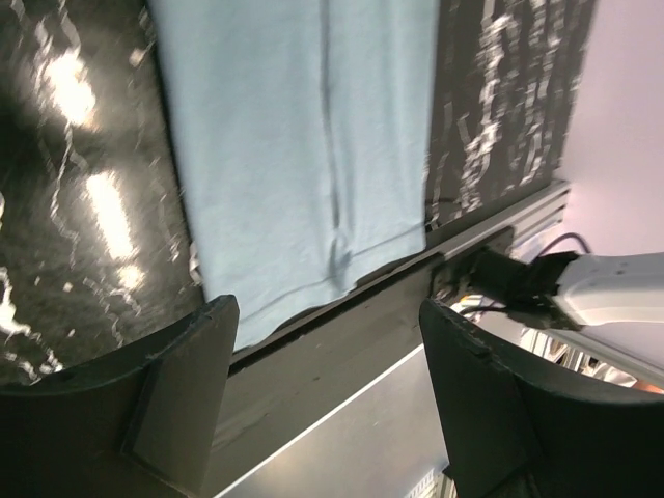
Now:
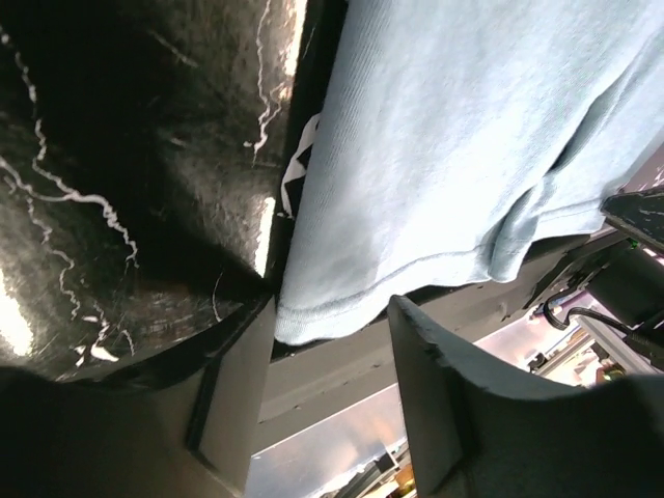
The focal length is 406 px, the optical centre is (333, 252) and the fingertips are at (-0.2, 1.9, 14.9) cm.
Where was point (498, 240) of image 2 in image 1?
[336, 272]
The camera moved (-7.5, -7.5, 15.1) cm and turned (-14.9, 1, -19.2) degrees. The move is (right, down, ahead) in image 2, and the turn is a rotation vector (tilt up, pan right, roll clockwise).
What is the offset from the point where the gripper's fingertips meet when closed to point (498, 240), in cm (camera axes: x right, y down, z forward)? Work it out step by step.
Same point in image 1: (336, 272)
Lens distortion: small
With the camera's turn undone = (336, 272) rotated by (14.9, -1, 19.2) degrees = (340, 166)
Disparity in x = 340 − 498 = -158 px
Pixels from centre = 340 − 333 = 7 px
Depth = (focal length × move right − pixels from centre × move ahead) ÷ disparity = (406 × (-7.5) − 7 × 15.1) ÷ (-158) = (-3045 − 105.7) ÷ (-158) = -3150.7 ÷ (-158) = 19.9 cm
Right of the camera = (x − centre x) × depth ÷ focal length = (498 − 333) × 19.9 ÷ 406 = 8.1 cm
Down from the camera = (y − centre y) × depth ÷ focal length = (240 − 252) × 19.9 ÷ 406 = -0.6 cm
From the fingertips = (right, down, depth) − fingertips = (8.1, -0.6, 19.9) − (-0.2, 1.9, 14.9) = (8.3, -2.5, 5.0) cm
Between the fingers? no
